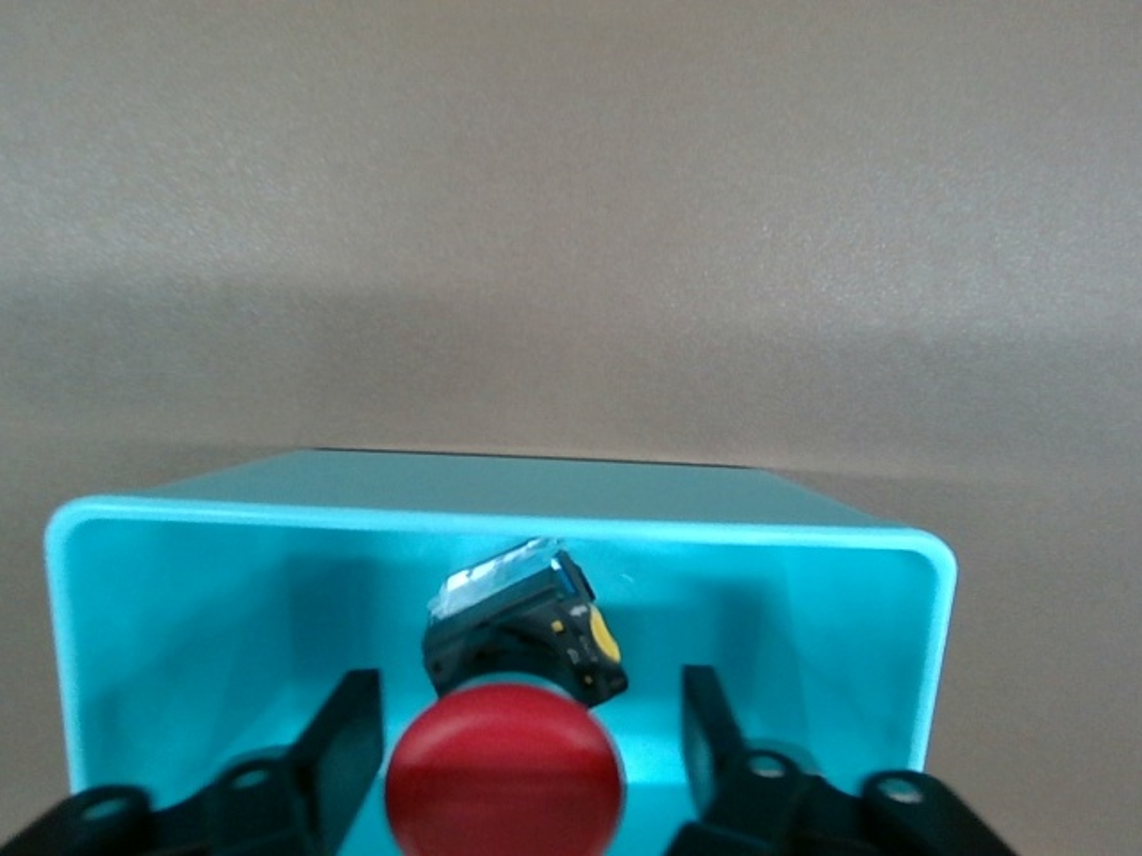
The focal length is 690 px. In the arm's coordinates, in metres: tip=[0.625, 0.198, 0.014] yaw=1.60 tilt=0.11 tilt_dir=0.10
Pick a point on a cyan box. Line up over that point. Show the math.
Cyan box: pixel (498, 518)
Where the gripper would land: (537, 650)
Gap right in the picture ≈ -0.001 m
Gap up in the picture ≈ 0.059 m
Picture right, in the arm's axes = (cos(yaw), sin(yaw)) = (cos(1.60), sin(1.60)) = (-0.029, 1.000)
Picture up, in the arm's axes = (-sin(yaw), cos(yaw)) = (-1.000, -0.029)
Move = gap right × picture right + gap up × picture up = -0.001 × (-0.029, 1.000) + 0.059 × (-1.000, -0.029) = (-0.059, -0.003) m
Goal = tip + move = (0.625, 0.198) + (-0.059, -0.003) = (0.566, 0.195) m
Distance to move = √((-0.059)² + (-0.003)²) = 0.059 m
Already lined up (within 0.02 m)? 0.059 ≥ 0.02, so no
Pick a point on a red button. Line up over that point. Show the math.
Red button: pixel (507, 785)
Where the gripper would land: (537, 650)
Gap right in the picture ≈ 0.000 m
Gap up in the picture ≈ 0.021 m (measured in the arm's xy plane; from this camera angle, the point appears below the landing spot)
Picture right, in the arm's axes = (cos(yaw), sin(yaw)) = (cos(1.60), sin(1.60)) = (-0.029, 1.000)
Picture up, in the arm's axes = (-sin(yaw), cos(yaw)) = (-1.000, -0.029)
Move = gap right × picture right + gap up × picture up = 0.000 × (-0.029, 1.000) + 0.021 × (-1.000, -0.029) = (-0.021, -0.001) m
Goal = tip + move = (0.625, 0.198) + (-0.021, -0.001) = (0.604, 0.197) m
Distance to move = √((-0.021)² + (-0.001)²) = 0.021 m
Already lined up (within 0.02 m)? 0.021 ≥ 0.02, so no
